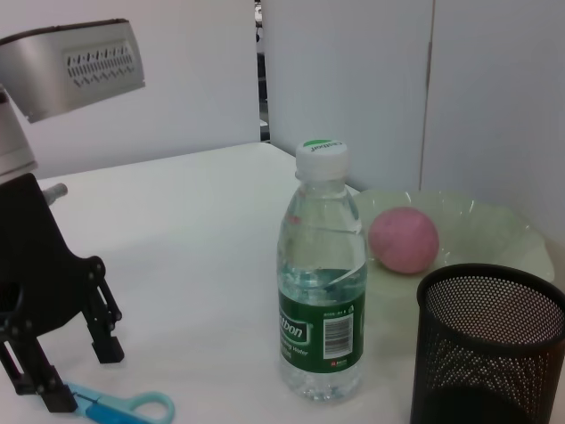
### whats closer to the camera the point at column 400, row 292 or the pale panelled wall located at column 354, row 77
Measured from the camera, the closer of the point at column 400, row 292 and the pale panelled wall located at column 354, row 77 is the point at column 400, row 292.

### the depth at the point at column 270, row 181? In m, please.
The estimated depth of the point at column 270, row 181 from the camera is 0.78 m.

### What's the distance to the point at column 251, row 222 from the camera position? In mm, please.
Looking through the camera, the point at column 251, row 222 is about 654 mm away.

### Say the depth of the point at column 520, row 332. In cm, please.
The point at column 520, row 332 is at a depth of 33 cm.

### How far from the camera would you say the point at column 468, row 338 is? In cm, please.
The point at column 468, row 338 lies at roughly 27 cm from the camera.

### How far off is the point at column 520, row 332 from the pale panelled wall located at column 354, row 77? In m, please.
Going straight from the pale panelled wall located at column 354, row 77 to the point at column 520, row 332 covers 0.45 m.

